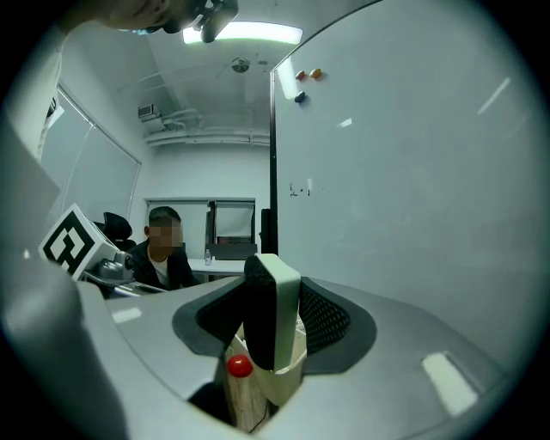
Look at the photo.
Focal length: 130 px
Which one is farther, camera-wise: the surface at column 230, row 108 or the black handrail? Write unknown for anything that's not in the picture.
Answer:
unknown
Give the pixel coordinates of the eraser. Write unknown for anything that's not in the picture.
Answer:
column 273, row 314
Is the surface at column 264, row 119 located more distant from the camera compared to the surface at column 315, row 204? True or false?
Answer:
True
